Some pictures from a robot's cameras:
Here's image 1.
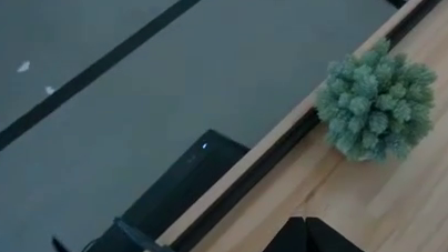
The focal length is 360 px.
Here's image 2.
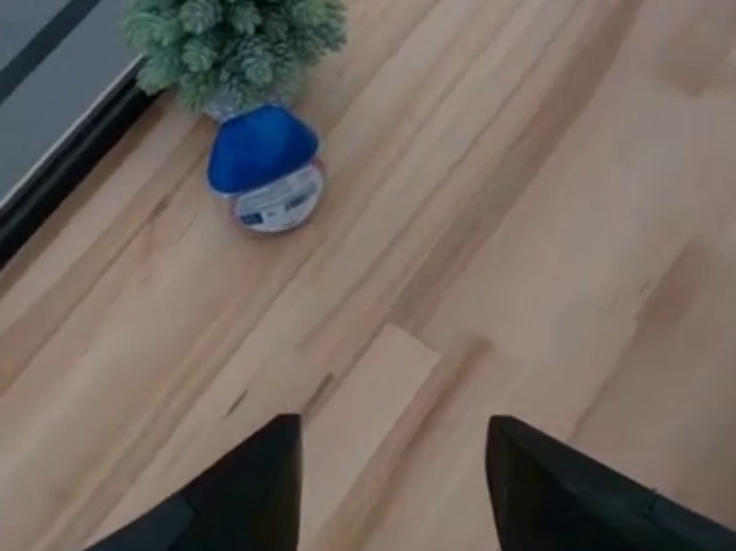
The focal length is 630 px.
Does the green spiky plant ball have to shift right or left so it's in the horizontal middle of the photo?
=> right
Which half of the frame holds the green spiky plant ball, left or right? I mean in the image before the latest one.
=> right
